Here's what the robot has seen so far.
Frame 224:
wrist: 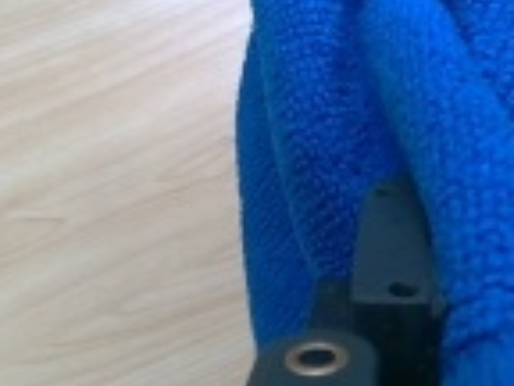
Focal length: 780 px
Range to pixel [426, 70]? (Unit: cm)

10.1

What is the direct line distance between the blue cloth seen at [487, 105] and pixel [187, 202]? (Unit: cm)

22.3

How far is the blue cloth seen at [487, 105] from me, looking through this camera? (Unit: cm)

9.5

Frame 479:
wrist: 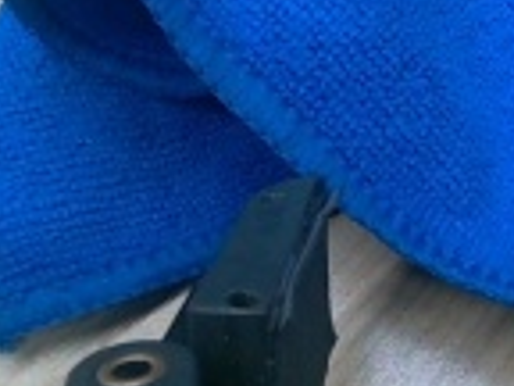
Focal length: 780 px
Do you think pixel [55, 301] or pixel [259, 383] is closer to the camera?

pixel [259, 383]

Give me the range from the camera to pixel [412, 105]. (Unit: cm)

12.1

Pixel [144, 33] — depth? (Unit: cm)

13.0

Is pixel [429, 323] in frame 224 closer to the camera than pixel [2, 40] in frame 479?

yes

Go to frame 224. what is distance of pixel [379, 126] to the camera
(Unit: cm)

11.6

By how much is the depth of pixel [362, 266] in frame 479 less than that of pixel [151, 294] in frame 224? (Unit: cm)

15.6

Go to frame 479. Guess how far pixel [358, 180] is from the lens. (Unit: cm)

10.9

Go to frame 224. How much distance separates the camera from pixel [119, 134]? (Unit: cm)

34.0

